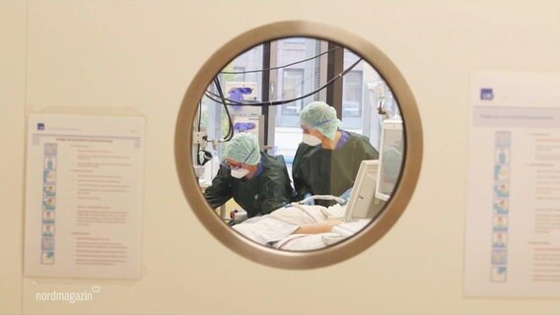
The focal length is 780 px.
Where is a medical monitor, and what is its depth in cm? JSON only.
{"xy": [389, 157], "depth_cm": 383.9}
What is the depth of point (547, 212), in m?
3.156
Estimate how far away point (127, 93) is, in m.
3.103
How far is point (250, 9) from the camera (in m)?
3.097
